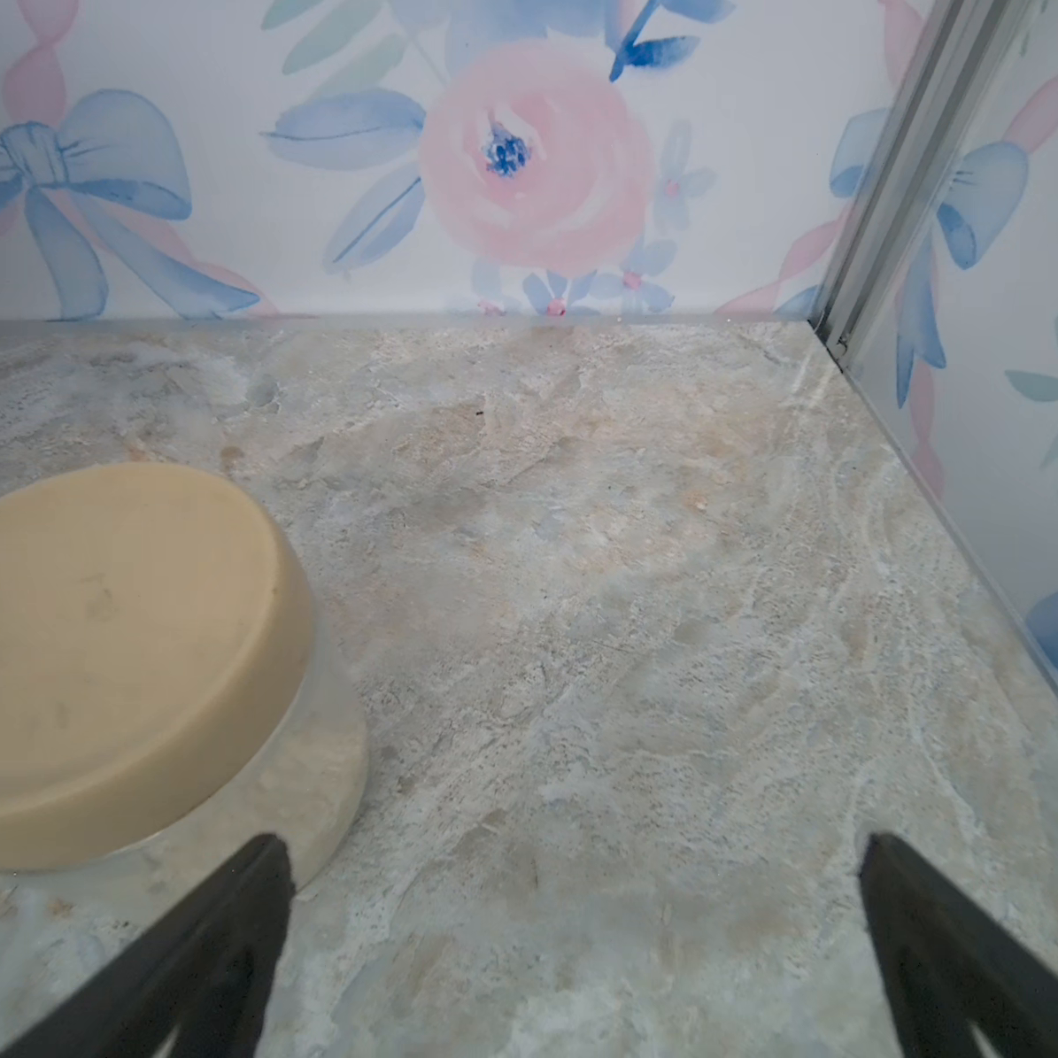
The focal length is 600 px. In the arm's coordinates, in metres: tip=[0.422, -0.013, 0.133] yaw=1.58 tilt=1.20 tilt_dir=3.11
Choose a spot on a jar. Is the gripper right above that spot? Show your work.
Jar: pixel (94, 709)
Spot straight below the gripper: (553, 981)
Offset right in the picture ~ -0.092 m
Offset up in the picture ~ 0.024 m
Picture right, in the arm's axes = (cos(yaw), sin(yaw)) = (cos(1.58), sin(1.58)) = (-0.009, 1.000)
Picture up, in the arm's axes = (-sin(yaw), cos(yaw)) = (-1.000, -0.009)
Move = offset right * picture right + offset up * picture up = -0.092 * (-0.009, 1.000) + 0.024 * (-1.000, -0.009) = (-0.023, -0.092) m
New position = tip + move = (0.422, -0.013) + (-0.023, -0.092) = (0.399, -0.105) m
Distance to move = sqrt((-0.023)**2 + (-0.092)**2) = 0.095 m
Lined up (within 0.02 m)? 0.095 >= 0.02, so no
